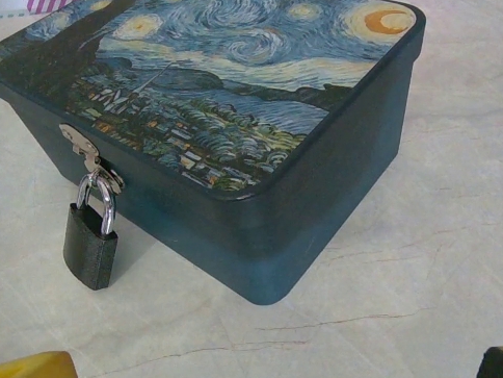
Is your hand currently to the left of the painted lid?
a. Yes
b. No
b.
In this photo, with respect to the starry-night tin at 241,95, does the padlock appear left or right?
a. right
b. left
b.
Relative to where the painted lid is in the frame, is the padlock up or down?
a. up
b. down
b.
